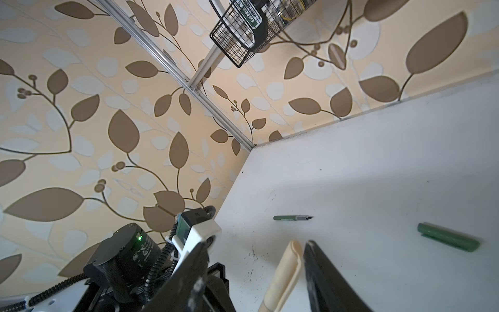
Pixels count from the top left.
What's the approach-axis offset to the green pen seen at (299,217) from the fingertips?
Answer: 25.7 cm
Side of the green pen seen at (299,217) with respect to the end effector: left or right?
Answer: right
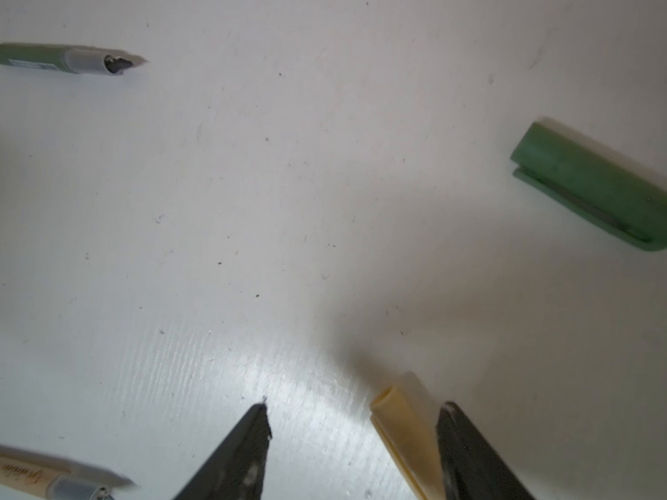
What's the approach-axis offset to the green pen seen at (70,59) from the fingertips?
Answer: 12.4 cm
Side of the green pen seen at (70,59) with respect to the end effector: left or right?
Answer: left
